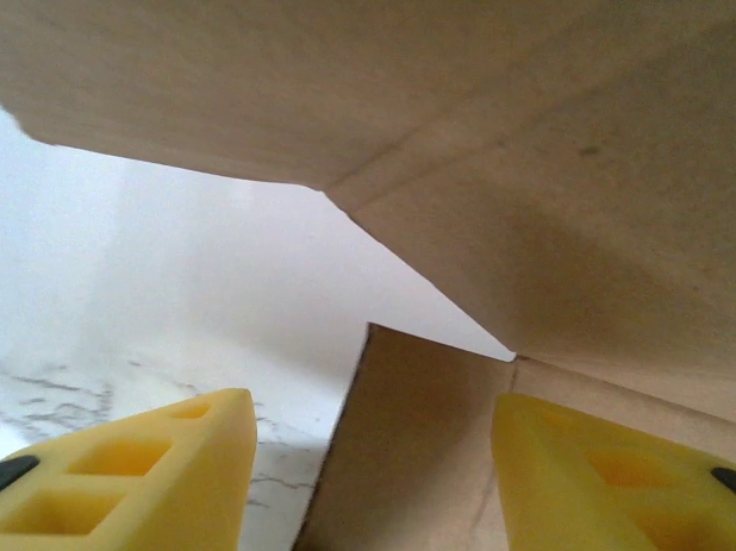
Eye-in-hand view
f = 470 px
### Which has more distance from the camera: the spot at pixel [632, 414] or the spot at pixel [229, 442]?
1. the spot at pixel [632, 414] 2. the spot at pixel [229, 442]
1

### The spot at pixel [24, 314] closer than the spot at pixel [471, 310]?
1. No 2. Yes
2

### How far from the camera would you say the spot at pixel [311, 313] is?
1. 7.0 centimeters 2. 12.2 centimeters
2

### What's the spatial distance between the spot at pixel [311, 313] and the spot at pixel [229, 442]?
1. 7.4 centimeters 2. 4.7 centimeters
2

### The spot at pixel [98, 296] — depth?
1. 19.0 centimeters 2. 10.8 centimeters
2

### So how far is the spot at pixel [323, 394] from the spot at pixel [632, 414]?
1. 32.2 centimeters 2. 59.9 centimeters 3. 17.3 centimeters 4. 9.3 centimeters
4

